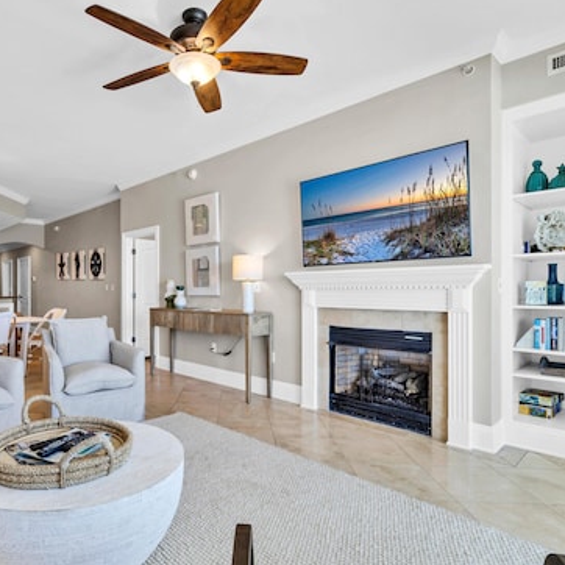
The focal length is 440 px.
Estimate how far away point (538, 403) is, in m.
2.967
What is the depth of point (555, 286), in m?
2.922
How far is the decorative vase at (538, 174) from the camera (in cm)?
291.2
